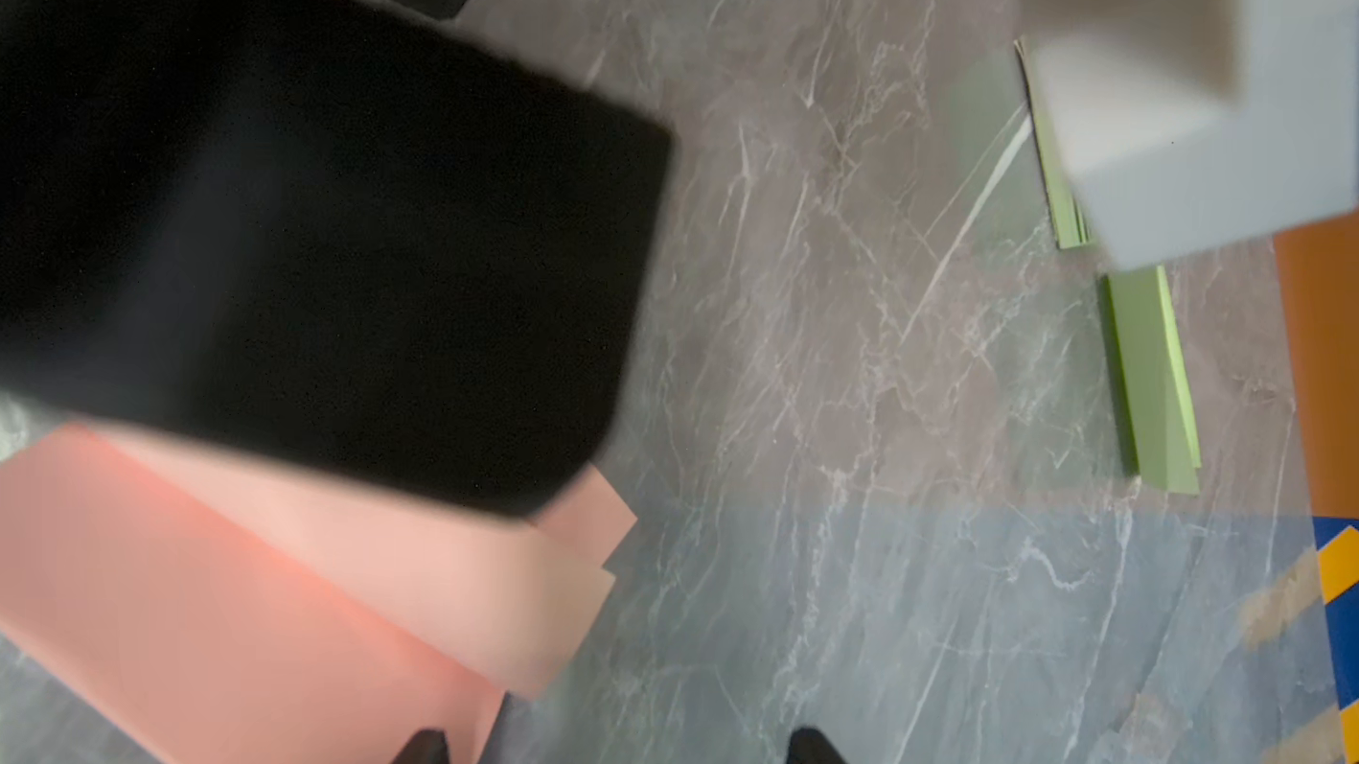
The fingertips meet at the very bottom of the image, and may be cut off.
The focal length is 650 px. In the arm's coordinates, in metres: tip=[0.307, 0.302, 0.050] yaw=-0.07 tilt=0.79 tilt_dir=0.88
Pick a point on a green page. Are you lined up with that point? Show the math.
Green page: at (1160, 405)
Spot straight below the gripper: (529, 696)
Gap right in the image ~ 0.246 m
Gap up in the image ~ 0.069 m
Image right, in the arm's axes = (cos(yaw), sin(yaw)) = (cos(-0.07), sin(-0.07)) = (0.998, -0.070)
Image up, in the arm's axes = (-sin(yaw), cos(yaw)) = (0.070, 0.998)
Move = gap right * image right + gap up * image up = 0.246 * (0.998, -0.070) + 0.069 * (0.070, 0.998) = (0.250, 0.052) m
Goal = tip + move = (0.307, 0.302) + (0.250, 0.052) = (0.557, 0.354) m
Length of the move = sqrt(0.250**2 + 0.052**2) = 0.255 m
Lined up (within 0.02 m)? 0.255 >= 0.02, so no
